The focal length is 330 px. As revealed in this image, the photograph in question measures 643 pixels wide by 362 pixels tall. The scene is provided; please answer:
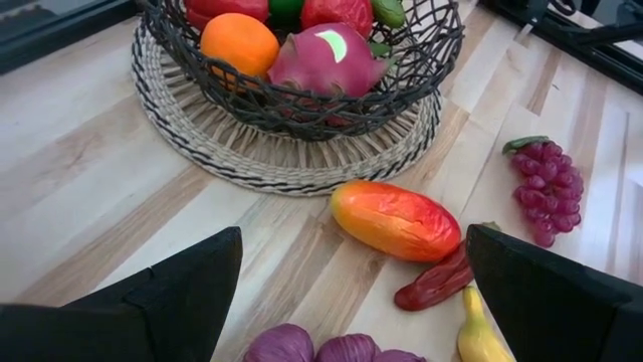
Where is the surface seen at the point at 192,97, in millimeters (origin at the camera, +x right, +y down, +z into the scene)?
(-141, -93, 345)

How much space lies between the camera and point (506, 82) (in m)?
0.491

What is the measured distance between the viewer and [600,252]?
366mm

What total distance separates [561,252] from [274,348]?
0.327m

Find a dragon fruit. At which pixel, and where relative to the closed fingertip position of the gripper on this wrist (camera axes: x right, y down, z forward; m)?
(331, 58), offset (-0.005, -0.126, 0.168)

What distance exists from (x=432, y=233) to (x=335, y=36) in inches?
7.43

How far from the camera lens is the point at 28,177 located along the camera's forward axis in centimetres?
27.0

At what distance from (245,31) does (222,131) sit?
98 millimetres

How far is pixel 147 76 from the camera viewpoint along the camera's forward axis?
0.342 m

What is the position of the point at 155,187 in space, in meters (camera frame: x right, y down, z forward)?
(-0.152, 0.003, 0.291)

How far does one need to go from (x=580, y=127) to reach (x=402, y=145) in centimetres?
30.9

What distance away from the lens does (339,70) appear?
27.9cm

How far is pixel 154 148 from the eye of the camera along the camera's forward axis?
12.20 inches

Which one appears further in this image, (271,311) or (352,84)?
(352,84)

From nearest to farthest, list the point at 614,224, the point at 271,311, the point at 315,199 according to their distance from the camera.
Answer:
the point at 271,311 → the point at 315,199 → the point at 614,224

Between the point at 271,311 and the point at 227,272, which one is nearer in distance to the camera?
the point at 227,272

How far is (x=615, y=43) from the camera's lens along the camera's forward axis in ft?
1.943

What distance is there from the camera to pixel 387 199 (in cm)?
27.4
